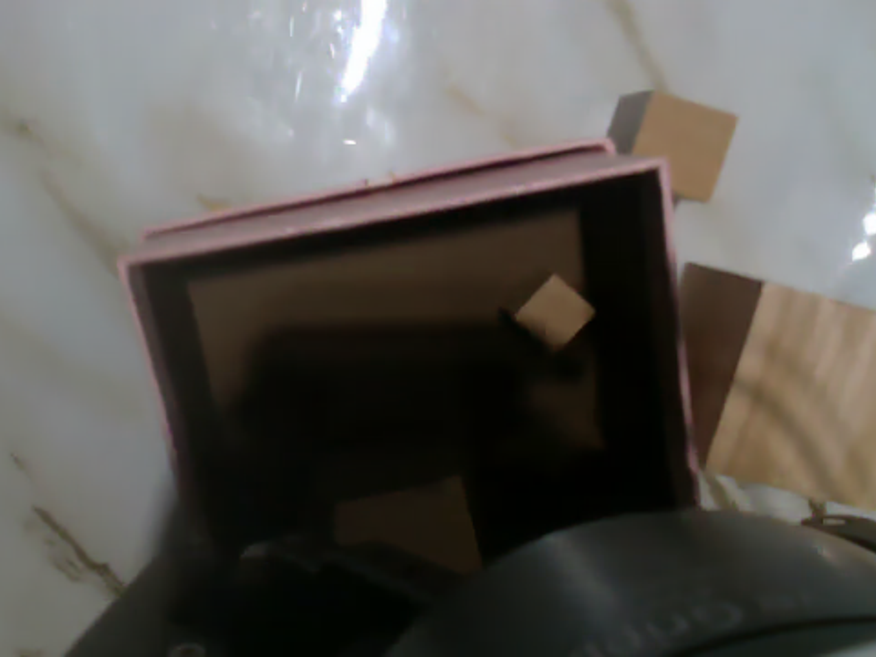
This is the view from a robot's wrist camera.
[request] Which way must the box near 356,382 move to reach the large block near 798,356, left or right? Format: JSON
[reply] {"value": "right"}
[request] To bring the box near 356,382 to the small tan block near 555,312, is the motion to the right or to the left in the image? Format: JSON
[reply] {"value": "right"}
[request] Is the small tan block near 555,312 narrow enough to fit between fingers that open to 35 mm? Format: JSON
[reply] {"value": true}
